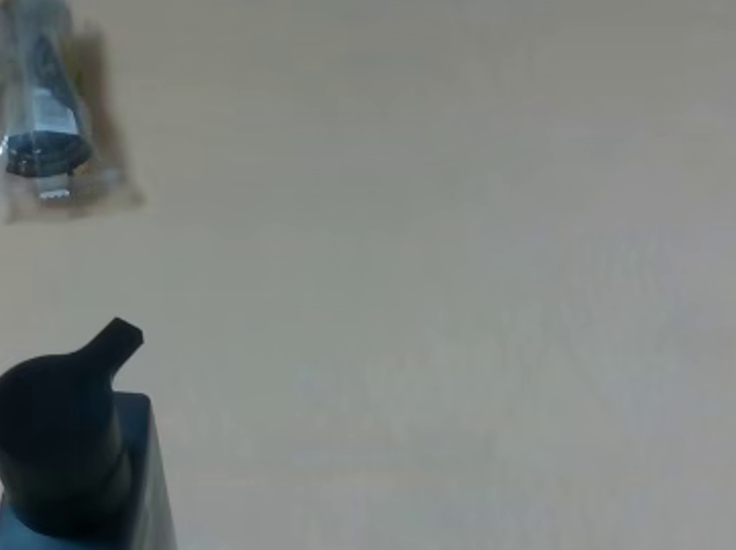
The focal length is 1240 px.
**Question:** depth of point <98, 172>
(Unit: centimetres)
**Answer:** Around 53.8cm

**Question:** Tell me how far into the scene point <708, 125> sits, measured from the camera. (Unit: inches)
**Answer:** Around 22.5in

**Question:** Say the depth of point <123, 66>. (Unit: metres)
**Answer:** Around 0.589m

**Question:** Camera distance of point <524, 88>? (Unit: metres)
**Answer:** Around 0.586m

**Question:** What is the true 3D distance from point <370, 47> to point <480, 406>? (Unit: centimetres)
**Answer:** Around 21.5cm

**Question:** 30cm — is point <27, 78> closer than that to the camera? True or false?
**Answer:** False

